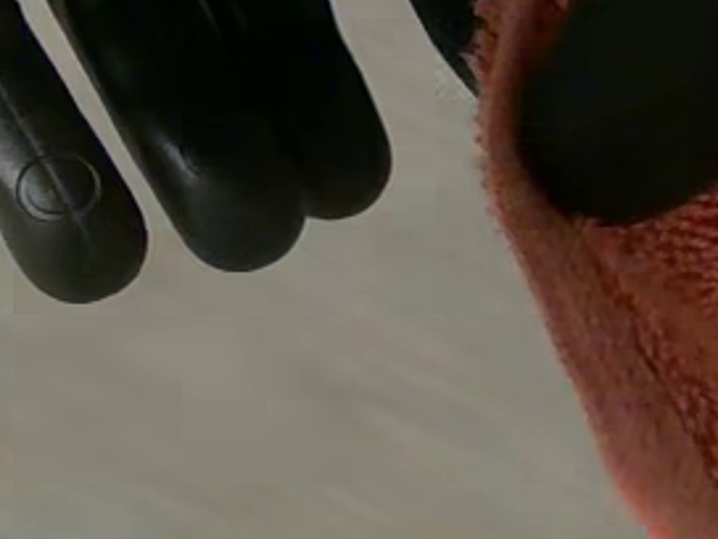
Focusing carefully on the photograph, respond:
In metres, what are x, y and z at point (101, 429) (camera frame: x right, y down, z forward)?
(-0.144, 0.089, 0.577)

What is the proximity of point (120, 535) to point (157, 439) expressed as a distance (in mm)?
58

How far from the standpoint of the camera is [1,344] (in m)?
0.57

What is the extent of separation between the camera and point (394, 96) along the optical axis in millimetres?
574

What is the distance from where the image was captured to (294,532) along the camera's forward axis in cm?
58.1

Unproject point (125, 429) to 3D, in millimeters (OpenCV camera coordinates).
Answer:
(-130, 89, 577)

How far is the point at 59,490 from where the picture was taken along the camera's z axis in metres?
0.58

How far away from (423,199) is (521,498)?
0.18m

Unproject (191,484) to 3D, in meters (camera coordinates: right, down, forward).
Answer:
(-0.094, 0.121, 0.579)

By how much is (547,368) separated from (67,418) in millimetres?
270

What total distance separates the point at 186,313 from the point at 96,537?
0.448ft

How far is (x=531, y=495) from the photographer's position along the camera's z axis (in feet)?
1.91

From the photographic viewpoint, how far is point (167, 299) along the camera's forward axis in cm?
57.5

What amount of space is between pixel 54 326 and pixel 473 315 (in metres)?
0.23

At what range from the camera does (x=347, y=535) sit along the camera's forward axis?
581mm

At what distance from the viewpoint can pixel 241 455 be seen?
1.899ft

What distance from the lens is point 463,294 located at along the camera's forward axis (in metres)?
0.58

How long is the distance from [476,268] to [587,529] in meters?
0.16
